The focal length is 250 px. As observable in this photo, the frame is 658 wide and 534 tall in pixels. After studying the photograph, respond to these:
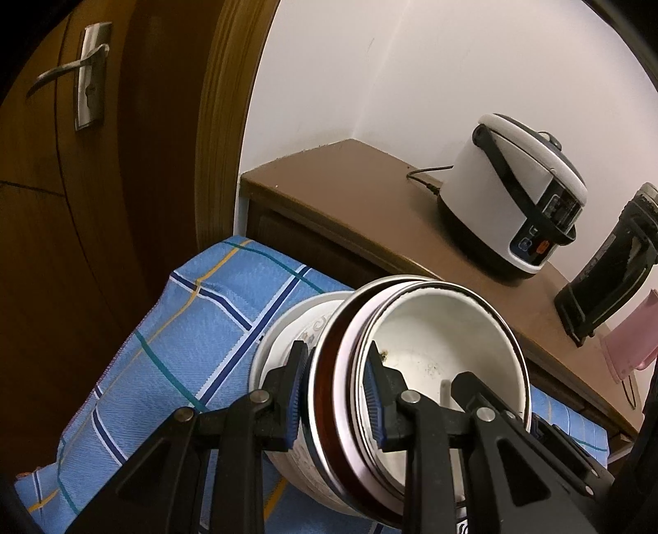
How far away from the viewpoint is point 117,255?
34.3cm

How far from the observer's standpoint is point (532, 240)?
244 millimetres

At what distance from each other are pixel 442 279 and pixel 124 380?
1.042ft

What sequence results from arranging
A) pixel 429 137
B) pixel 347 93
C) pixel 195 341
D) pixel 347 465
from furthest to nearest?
pixel 429 137 > pixel 347 93 > pixel 195 341 > pixel 347 465

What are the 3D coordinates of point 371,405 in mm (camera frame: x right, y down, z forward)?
(14, 42, 79)

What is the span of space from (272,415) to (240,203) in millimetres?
306

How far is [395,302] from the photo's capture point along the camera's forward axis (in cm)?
10.7

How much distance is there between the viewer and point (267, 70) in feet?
0.629

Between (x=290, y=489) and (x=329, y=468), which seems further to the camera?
(x=290, y=489)

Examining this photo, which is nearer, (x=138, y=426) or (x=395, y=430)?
(x=395, y=430)

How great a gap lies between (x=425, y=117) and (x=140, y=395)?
2.224ft

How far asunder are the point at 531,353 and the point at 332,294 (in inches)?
11.10

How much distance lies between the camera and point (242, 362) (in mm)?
182

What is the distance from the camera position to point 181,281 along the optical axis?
0.226 m

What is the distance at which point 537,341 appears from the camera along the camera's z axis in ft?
0.807

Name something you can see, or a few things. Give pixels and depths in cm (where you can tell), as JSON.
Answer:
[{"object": "wooden door", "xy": [66, 164]}, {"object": "white metal bowl", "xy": [444, 362], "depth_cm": 14.2}]

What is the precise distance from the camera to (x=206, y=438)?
63 millimetres

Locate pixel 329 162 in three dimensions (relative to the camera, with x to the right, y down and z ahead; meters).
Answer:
(-0.003, -0.198, 0.385)
